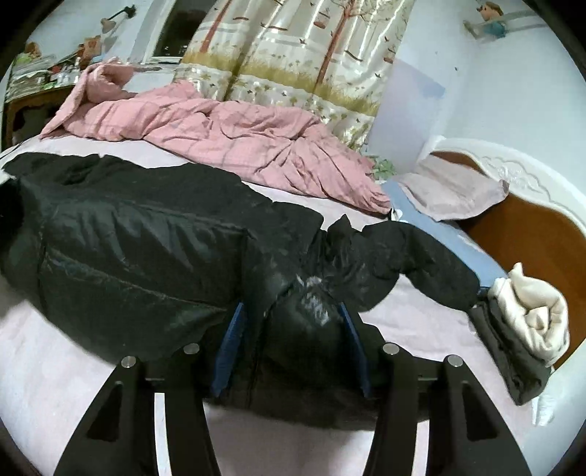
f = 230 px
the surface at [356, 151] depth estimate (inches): 49.1
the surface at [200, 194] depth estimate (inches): 15.3
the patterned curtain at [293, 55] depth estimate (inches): 33.6
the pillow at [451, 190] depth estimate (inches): 27.2
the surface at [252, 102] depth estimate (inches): 41.9
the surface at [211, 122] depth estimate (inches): 25.8
